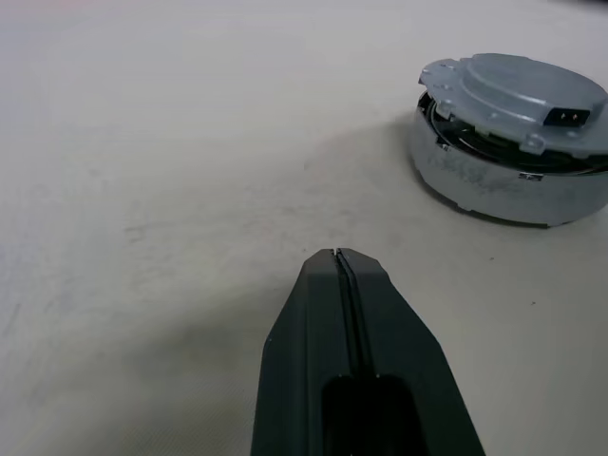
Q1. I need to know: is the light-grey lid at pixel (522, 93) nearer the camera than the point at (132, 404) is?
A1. No.

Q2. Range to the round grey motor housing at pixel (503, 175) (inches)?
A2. 5.7

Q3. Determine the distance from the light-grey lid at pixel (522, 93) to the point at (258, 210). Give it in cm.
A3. 11.8

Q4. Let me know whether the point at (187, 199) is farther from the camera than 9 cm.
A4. Yes.

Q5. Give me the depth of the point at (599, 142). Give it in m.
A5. 0.142

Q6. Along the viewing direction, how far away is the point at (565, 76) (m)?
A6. 0.166

